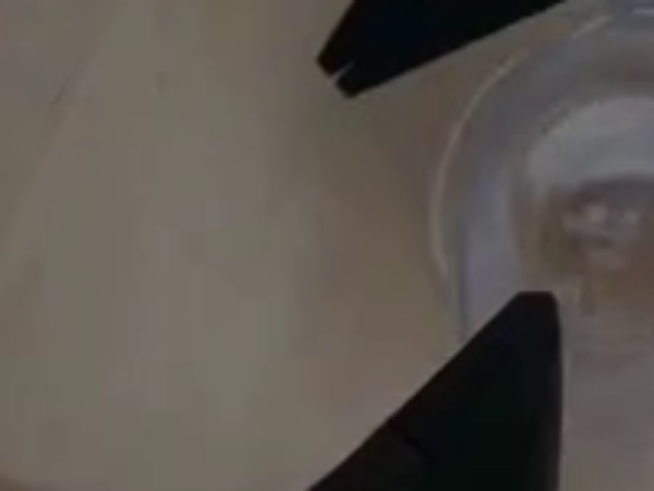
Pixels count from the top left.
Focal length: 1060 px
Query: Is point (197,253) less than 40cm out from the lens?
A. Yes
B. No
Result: A. Yes
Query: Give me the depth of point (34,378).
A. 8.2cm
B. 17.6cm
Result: B. 17.6cm
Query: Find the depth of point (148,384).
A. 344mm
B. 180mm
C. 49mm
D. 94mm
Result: B. 180mm
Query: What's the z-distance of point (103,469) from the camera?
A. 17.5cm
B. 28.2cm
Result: A. 17.5cm
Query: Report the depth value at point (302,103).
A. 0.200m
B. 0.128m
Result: A. 0.200m
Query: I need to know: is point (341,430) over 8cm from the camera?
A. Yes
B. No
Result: A. Yes
